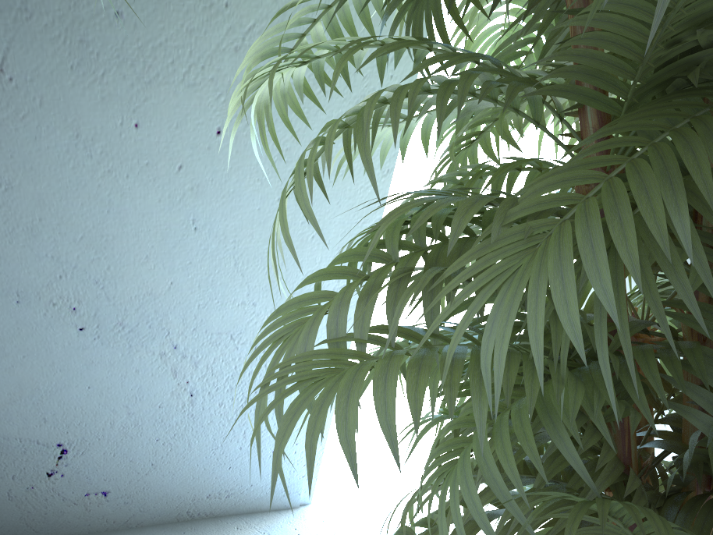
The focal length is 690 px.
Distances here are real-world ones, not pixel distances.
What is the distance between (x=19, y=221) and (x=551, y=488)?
1245 mm

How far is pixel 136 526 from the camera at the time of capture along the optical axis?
2339mm

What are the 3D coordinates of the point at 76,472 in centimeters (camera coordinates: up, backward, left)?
(-61, -206, 83)

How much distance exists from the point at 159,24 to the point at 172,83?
12 centimetres

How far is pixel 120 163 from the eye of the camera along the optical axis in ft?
4.66

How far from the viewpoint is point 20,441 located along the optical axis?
1912 mm

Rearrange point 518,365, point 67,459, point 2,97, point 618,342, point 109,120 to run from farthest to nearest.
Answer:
point 67,459 > point 109,120 > point 2,97 > point 618,342 > point 518,365

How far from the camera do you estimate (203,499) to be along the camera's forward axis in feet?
7.64

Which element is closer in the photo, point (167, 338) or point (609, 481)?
point (609, 481)

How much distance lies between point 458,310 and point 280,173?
0.99 m

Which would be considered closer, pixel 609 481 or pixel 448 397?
pixel 448 397

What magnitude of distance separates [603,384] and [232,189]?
114cm

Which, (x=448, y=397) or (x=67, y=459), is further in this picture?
(x=67, y=459)

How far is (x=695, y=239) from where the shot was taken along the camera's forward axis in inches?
18.1

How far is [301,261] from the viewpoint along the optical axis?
1.72m

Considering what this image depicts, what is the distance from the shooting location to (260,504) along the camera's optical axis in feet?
7.99

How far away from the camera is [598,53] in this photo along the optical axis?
505mm

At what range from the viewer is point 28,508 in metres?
2.13

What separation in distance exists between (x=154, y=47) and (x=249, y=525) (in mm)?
1677

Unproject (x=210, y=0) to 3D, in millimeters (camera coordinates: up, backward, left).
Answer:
(482, -1245, 264)

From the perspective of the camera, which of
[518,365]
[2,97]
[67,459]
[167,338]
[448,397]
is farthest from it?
[67,459]

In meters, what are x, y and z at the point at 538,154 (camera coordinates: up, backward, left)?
(0.19, -1.15, -0.30)

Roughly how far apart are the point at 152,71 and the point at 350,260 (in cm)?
91
